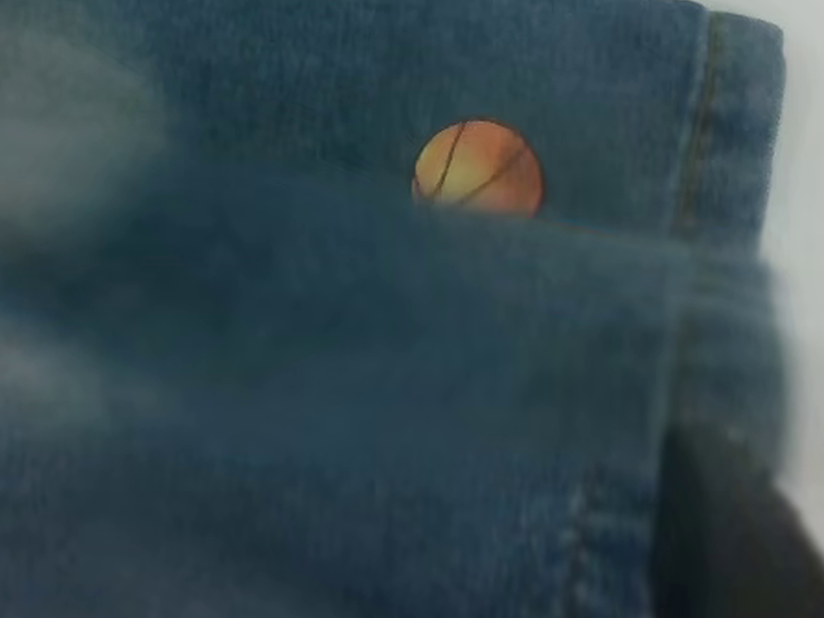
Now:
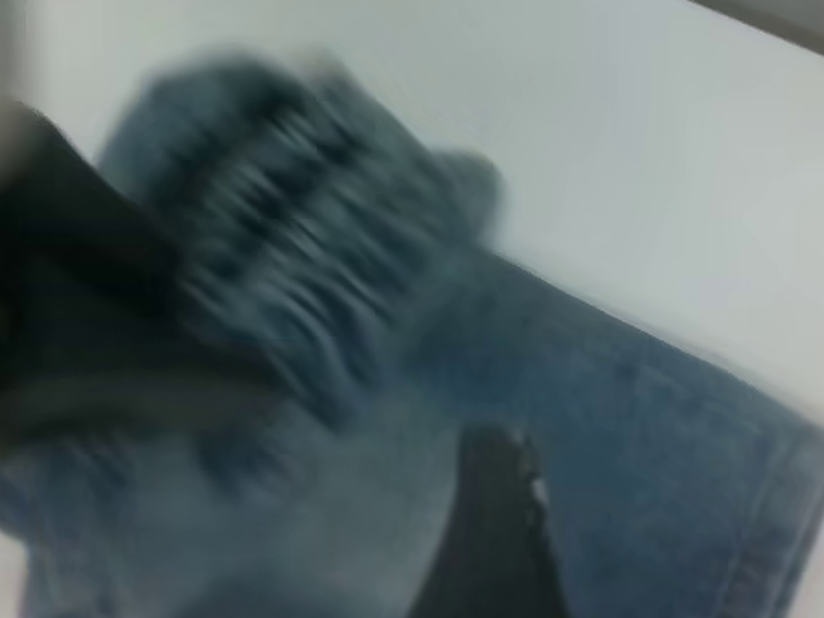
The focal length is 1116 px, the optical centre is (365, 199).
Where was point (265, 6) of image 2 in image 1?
out of view
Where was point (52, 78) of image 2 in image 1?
out of view
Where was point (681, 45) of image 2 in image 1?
out of view
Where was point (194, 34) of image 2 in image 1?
out of view
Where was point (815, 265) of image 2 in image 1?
out of view
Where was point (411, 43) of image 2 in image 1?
out of view
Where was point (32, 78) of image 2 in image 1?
out of view
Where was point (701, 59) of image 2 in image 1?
out of view
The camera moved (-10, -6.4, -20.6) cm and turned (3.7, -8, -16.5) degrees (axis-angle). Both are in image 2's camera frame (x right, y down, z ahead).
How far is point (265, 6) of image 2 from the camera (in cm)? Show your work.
In image 1: out of view, so can't triangulate
Depth ≈ 54.9 cm
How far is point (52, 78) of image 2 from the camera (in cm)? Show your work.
In image 1: out of view, so can't triangulate
Depth ≈ 55.0 cm
